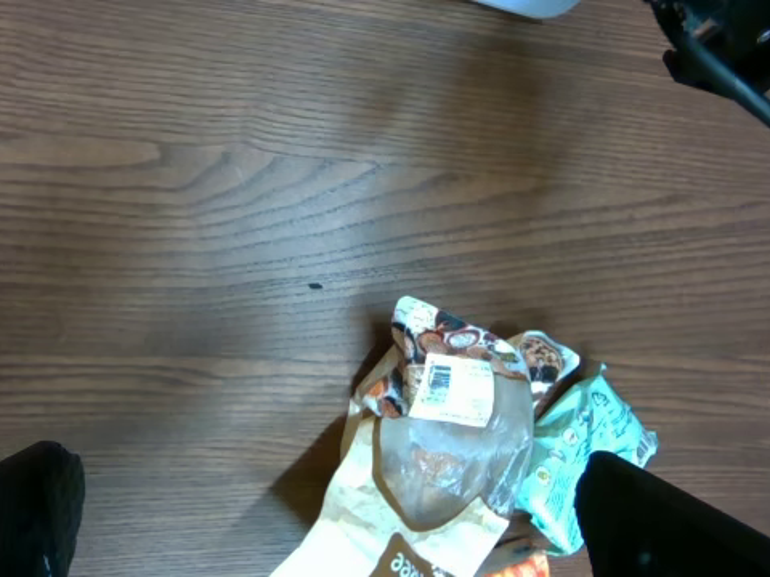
(1) In gripper-forward terms, how far away is the teal packet at (589, 423) from the tips?
A. 8.0in
B. 17.2in
Solution: A. 8.0in
(2) Sideways move to line up with the teal packet at (589, 423), please.
A. left: 7.0in
B. right: 7.0in
Solution: B. right: 7.0in
